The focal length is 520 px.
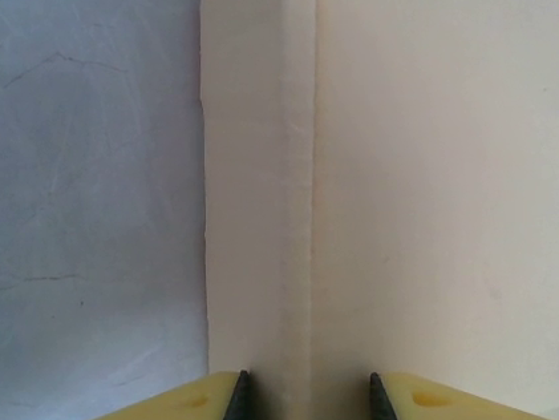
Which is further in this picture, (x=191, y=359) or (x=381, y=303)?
(x=191, y=359)

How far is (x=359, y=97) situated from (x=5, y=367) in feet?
0.268

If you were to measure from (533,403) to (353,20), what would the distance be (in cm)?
9.6

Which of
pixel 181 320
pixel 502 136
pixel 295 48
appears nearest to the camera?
pixel 295 48

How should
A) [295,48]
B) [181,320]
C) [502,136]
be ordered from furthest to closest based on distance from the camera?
[181,320] > [502,136] > [295,48]

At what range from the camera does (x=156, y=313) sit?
0.111m

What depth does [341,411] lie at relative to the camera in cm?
8.5

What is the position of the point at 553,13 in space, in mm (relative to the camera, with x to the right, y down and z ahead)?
(52, -37, 95)

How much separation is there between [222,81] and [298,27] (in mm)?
22

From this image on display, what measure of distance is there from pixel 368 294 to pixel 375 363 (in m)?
0.013

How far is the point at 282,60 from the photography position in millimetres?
71

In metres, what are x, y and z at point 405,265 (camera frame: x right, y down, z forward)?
(0.021, 0.009, 0.087)

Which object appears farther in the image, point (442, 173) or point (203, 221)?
point (203, 221)

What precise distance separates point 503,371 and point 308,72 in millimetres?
77

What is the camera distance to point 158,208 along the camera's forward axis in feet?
0.357

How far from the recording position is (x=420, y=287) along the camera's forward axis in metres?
0.089

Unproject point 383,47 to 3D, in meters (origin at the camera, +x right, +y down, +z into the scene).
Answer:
(0.016, -0.024, 0.077)

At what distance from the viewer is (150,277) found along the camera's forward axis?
0.361 feet

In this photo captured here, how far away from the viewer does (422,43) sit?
81 mm

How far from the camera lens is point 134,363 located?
11.1cm

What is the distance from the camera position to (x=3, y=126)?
0.095 meters

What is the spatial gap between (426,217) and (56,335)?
74 millimetres

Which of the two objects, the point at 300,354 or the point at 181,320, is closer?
the point at 300,354
